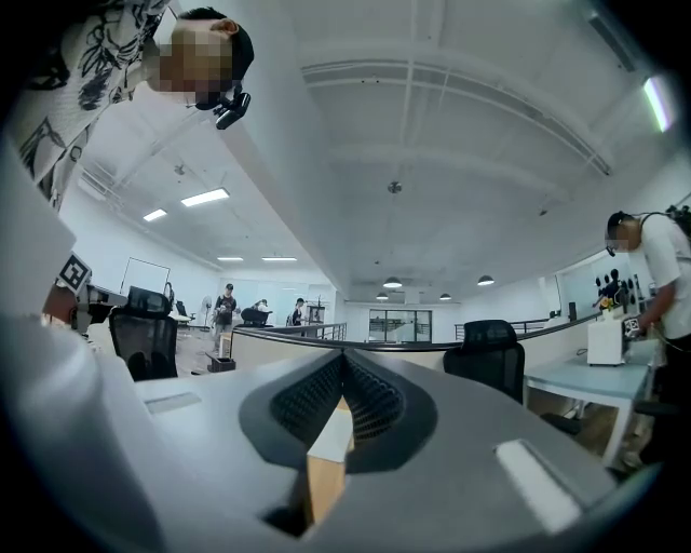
Operator: Would the spot at (407, 201) be farther from the viewpoint than the spot at (390, 169)? Reply YES or NO.
Robot: YES
Operator: the depth at the spot at (323, 145) (feet)? Reply in plain English.
Robot: Maybe 6.8 ft.
Operator: Can you tell me which is farther away, the spot at (200, 233) or the spot at (432, 167)? Reply in plain English.
Robot: That's the spot at (200, 233).
Operator: Of the spot at (251, 206) and the spot at (360, 344), which has the smaller depth? Reply in plain English.
Robot: The spot at (360, 344) is in front.
Operator: How distant is the spot at (432, 167) from the spot at (390, 169) (feet)? Reply in plain English.
Robot: Somewhere around 2.3 ft.
